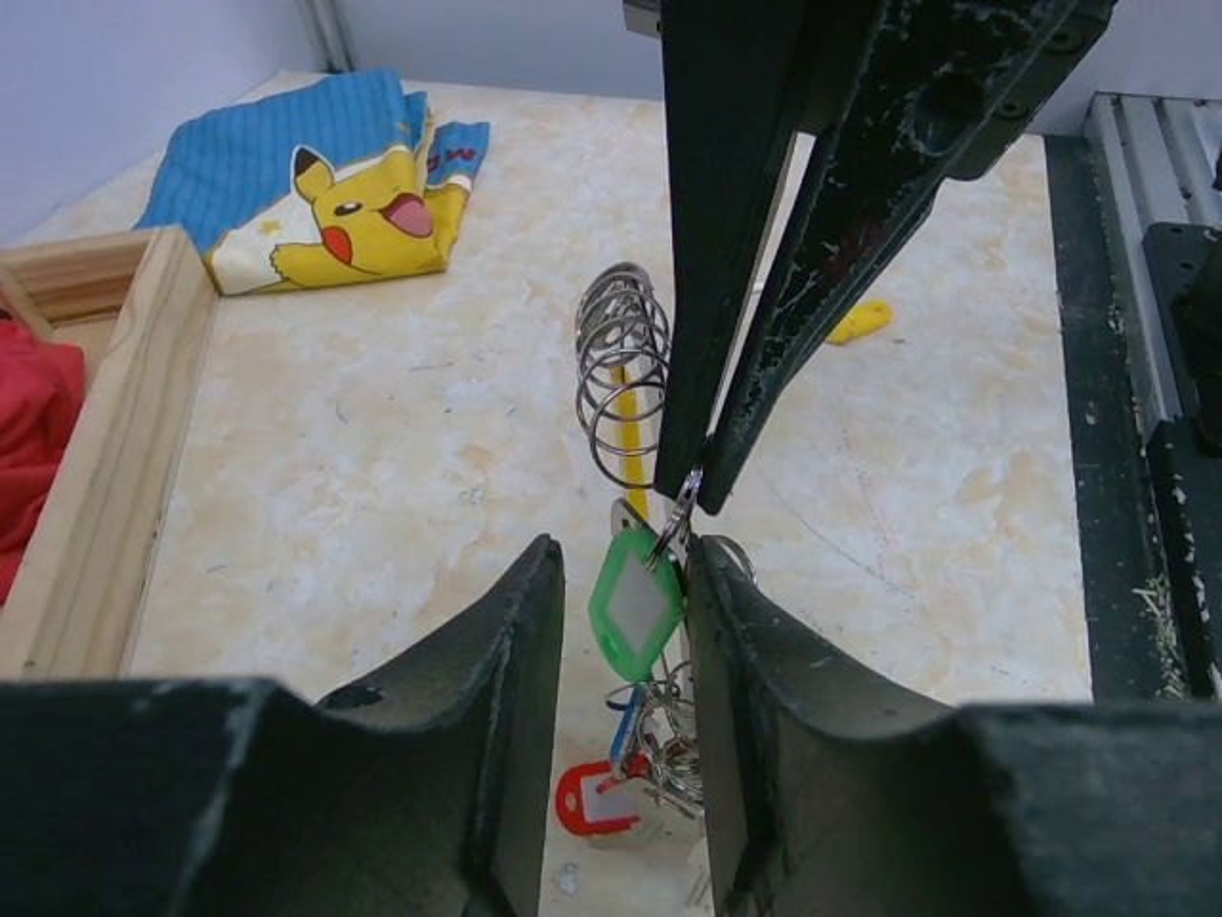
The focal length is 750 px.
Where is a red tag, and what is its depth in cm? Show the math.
Pixel: (592, 803)
Edge pixels: (588, 765), (601, 834)
Size in the image = √((601 - 588)² + (834 - 765)²) = 70 px
Physical size ≈ 2.2 cm
Distance from the camera = focal length · physical size / size in the image = 750 · 2.2 / 70 = 23.6 cm
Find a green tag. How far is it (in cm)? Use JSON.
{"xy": [638, 600], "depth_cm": 15.1}
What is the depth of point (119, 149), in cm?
60.4
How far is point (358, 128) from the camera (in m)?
0.564
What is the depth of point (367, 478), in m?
0.363
